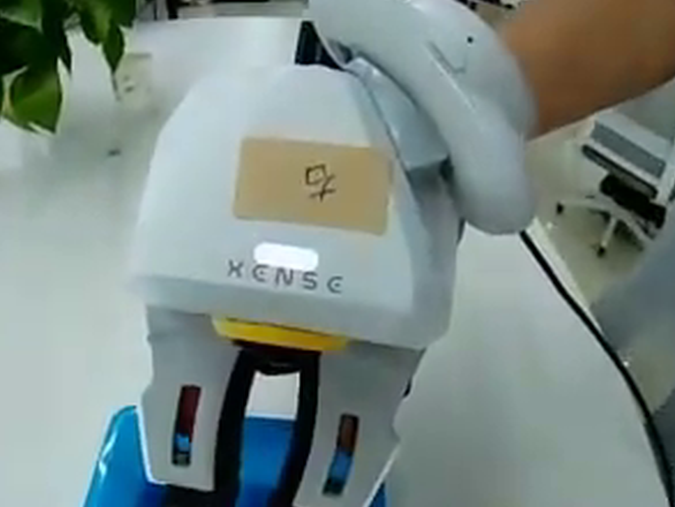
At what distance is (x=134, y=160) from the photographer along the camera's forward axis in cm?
51.9

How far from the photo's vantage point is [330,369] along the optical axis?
14.0 centimetres

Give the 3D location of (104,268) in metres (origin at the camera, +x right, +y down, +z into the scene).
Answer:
(-0.183, 0.007, 0.356)

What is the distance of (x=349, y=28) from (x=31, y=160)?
577mm

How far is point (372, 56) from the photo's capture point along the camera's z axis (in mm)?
88

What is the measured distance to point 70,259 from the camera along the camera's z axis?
14.22 inches

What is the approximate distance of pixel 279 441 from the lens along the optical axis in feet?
0.662

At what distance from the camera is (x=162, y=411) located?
0.137 meters

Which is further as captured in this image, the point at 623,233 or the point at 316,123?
the point at 623,233

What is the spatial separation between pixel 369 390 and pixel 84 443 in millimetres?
184

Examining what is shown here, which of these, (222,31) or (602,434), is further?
(222,31)

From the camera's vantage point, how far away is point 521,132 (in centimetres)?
8.8

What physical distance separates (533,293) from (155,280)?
0.375 m

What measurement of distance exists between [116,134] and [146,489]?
50.9cm

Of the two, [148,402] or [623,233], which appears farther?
[623,233]

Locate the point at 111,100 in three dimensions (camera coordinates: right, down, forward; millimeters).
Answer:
(-350, -266, 711)

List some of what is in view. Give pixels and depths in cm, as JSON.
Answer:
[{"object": "tan sticker", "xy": [314, 183], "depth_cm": 8.0}]

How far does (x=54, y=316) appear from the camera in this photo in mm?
305
